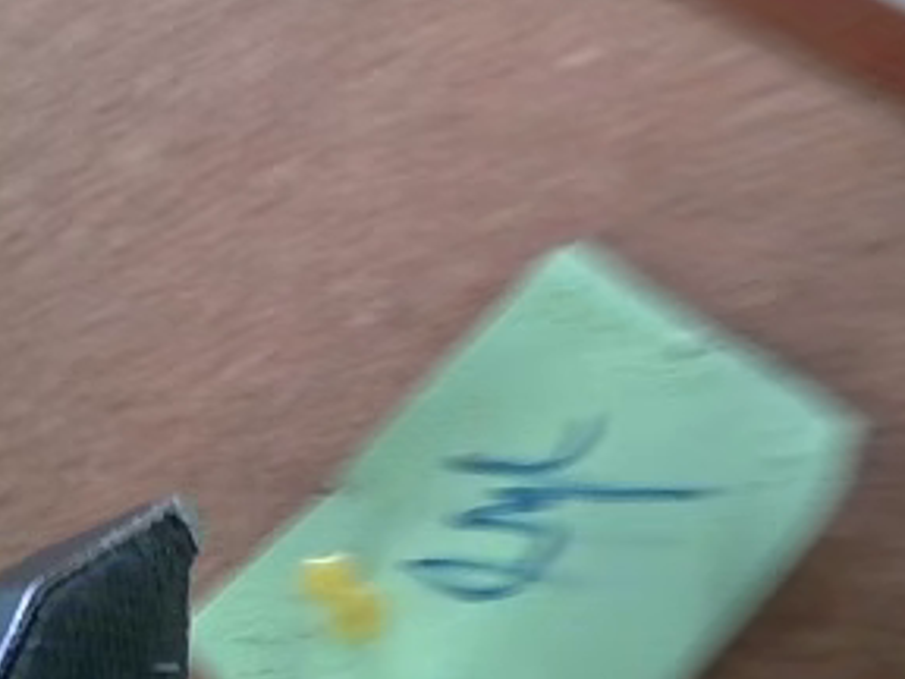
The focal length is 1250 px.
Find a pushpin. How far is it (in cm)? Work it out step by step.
Location: (331, 579)
Edge pixels: (318, 557), (374, 637)
Apparent size = sqrt((374 - 318)^2 + (637 - 557)^2) = 98 px
Actual size: about 1.3 cm
Depth = focal length * actual size / apparent size = 1250 * 1.3 / 98 = 16.6 cm
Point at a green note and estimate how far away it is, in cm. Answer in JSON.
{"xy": [604, 479], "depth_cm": 16.4}
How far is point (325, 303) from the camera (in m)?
0.19
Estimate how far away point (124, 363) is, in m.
0.19
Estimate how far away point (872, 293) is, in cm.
17.4
